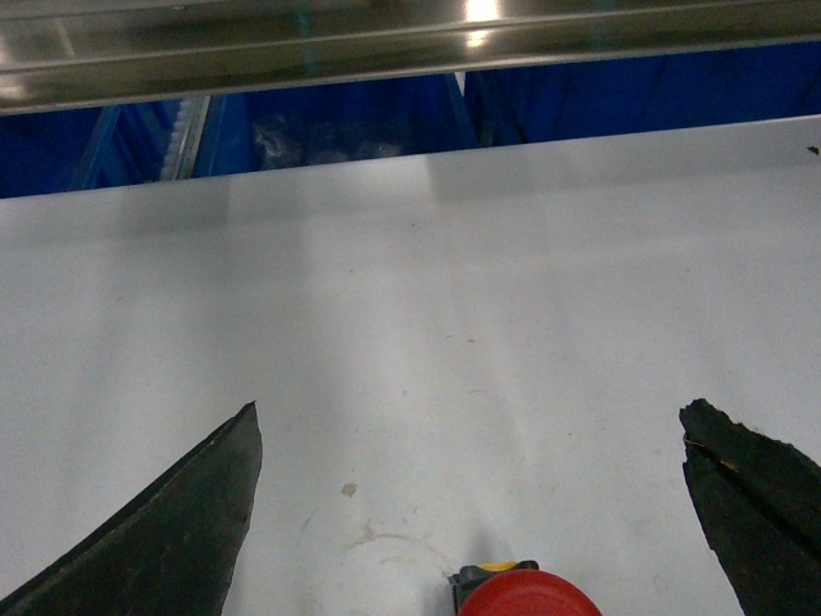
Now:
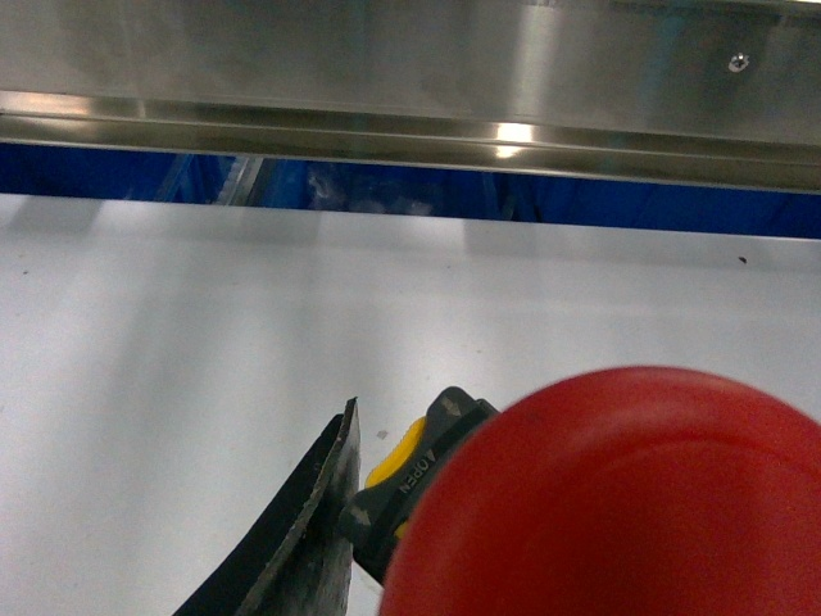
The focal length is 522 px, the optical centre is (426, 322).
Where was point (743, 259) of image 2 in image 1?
[813, 149]
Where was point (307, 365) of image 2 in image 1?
[231, 400]
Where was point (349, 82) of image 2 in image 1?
out of view
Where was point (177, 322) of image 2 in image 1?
[43, 368]
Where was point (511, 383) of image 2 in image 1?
[522, 378]
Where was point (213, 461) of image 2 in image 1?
hidden
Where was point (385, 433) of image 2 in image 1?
[353, 486]
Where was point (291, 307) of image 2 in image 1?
[202, 319]
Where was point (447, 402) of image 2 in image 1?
on the gripper
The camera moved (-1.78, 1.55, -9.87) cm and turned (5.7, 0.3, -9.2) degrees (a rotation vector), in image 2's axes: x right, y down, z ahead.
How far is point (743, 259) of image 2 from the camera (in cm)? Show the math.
In image 1: (813, 149)
Lens distortion: small
With the camera's turn undone = (813, 149) rotated by (-5.7, -0.3, 9.2) degrees = (819, 267)
Parallax in x = 819 - 743 = 76 px
Pixels from centre = 819 - 426 = 393 px
Depth = (focal length · move right - pixels from centre · move ahead) / parallax = (522 · (-1.78) - 393 · (-9.87)) / 76 = (-929.16 - (-3878.91)) / 76 = 2949.75 / 76 = 38.8 cm
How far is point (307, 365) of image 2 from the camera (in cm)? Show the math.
In image 1: (231, 400)
Lens distortion: small
With the camera's turn undone = (231, 400) rotated by (-5.7, -0.3, 9.2) degrees = (210, 421)
Parallax in x = 210 - 307 = -97 px
Pixels from centre = 210 - 426 = -216 px
Depth = (focal length · move right - pixels from centre · move ahead) / parallax = (522 · (-1.78) - (-216) · (-9.87)) / (-97) = (-929.16 - 2131.92) / (-97) = -3061.08 / (-97) = 31.6 cm
